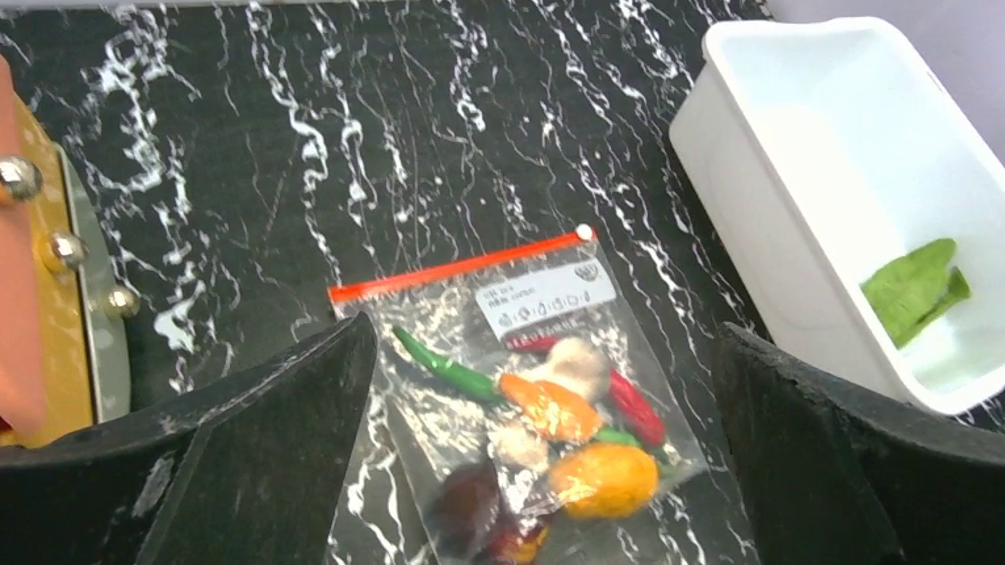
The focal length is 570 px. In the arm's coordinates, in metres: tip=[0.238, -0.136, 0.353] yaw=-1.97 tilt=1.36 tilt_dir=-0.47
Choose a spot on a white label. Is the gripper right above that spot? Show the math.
White label: at (543, 294)
Where the gripper would land: (403, 472)
Gap right in the picture ≈ 0.111 m
Gap up in the picture ≈ 0.165 m
Picture right, in the arm's axes = (cos(yaw), sin(yaw)) = (cos(-1.97), sin(-1.97)) = (-0.389, -0.921)
Picture up, in the arm's axes = (-sin(yaw), cos(yaw)) = (0.921, -0.389)
Move = gap right × picture right + gap up × picture up = 0.111 × (-0.389, -0.921) + 0.165 × (0.921, -0.389) = (0.109, -0.166) m
New position = tip + move = (0.238, -0.136) + (0.109, -0.166) = (0.347, -0.302) m
Distance to move = √(0.109² + (-0.166)²) = 0.199 m
Lined up (within 0.02 m)? 0.199 ≥ 0.02, so no
